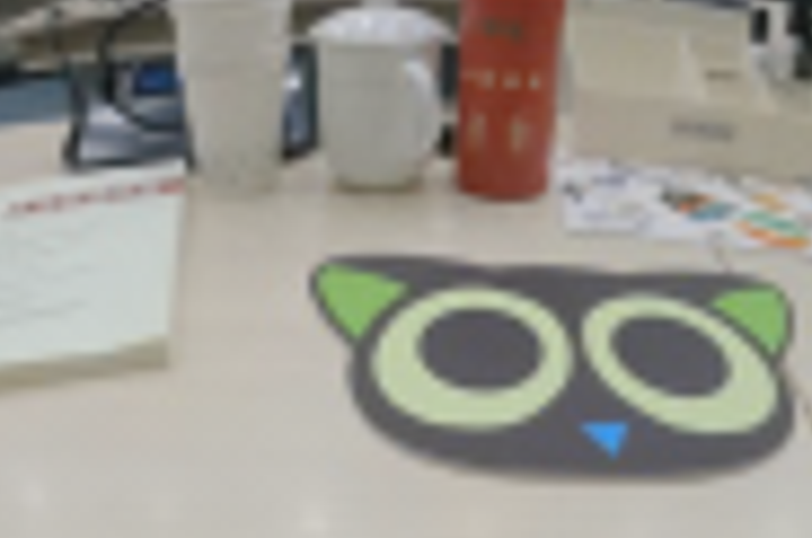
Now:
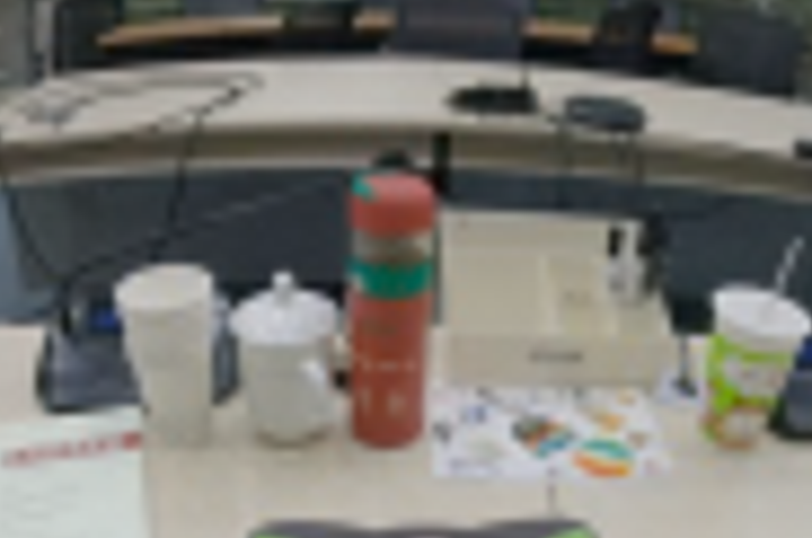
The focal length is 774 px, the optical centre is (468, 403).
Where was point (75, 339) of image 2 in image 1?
[117, 105]
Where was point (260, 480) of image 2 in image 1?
[335, 223]
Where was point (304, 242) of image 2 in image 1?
hidden
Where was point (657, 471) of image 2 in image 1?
out of view
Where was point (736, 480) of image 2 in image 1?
out of view
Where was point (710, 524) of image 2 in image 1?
out of view
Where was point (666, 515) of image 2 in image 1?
out of view
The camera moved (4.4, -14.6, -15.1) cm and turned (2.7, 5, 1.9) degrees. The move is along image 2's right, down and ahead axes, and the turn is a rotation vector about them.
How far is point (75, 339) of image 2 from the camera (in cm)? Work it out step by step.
In image 1: (117, 105)
Lens distortion: too large to triangulate
Estimated depth ~ 68.5 cm
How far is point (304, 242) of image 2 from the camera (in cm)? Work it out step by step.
In image 1: hidden, so can't triangulate
Estimated depth ~ 199.1 cm
